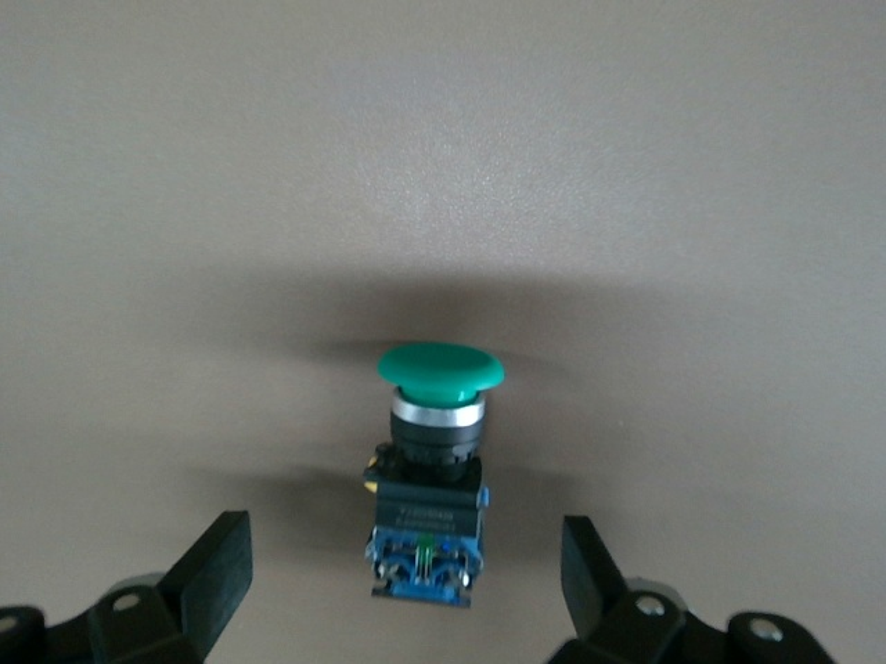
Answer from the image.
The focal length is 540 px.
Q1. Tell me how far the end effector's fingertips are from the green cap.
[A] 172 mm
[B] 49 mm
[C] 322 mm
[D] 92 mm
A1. [B] 49 mm

